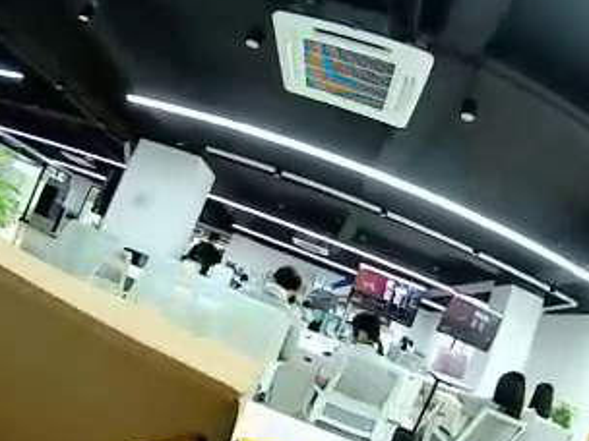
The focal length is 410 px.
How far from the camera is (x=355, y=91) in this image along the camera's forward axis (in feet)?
8.775

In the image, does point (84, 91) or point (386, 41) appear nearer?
point (386, 41)

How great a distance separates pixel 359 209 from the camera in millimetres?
4786

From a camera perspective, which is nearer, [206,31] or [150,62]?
[206,31]

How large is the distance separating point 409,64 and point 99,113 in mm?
3640

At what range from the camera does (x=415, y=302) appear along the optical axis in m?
3.255

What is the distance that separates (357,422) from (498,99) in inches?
92.66

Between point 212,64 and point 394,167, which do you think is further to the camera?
point 394,167

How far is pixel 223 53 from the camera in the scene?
3.004m

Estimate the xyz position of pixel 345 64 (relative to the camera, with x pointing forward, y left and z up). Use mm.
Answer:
(2418, -355, 967)

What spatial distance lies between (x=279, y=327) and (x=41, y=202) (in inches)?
166.77

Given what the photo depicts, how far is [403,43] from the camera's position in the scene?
6.745ft

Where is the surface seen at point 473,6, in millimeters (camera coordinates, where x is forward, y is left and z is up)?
(1882, -1053, 1173)

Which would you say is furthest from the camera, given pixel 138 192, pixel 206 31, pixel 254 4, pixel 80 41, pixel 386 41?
pixel 138 192

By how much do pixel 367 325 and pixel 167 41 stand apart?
2708 millimetres

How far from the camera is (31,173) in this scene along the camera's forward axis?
13.563 feet

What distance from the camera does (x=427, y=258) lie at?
510.6 centimetres

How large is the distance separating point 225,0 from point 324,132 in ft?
5.349

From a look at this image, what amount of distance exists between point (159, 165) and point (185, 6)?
2.605 meters

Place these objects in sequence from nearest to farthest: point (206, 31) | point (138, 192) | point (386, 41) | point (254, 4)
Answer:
point (386, 41), point (254, 4), point (206, 31), point (138, 192)

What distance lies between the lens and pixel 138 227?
4.655m

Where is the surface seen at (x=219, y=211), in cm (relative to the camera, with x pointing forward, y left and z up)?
(481.7, 88.3, 10.6)

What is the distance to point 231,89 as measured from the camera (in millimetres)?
3492
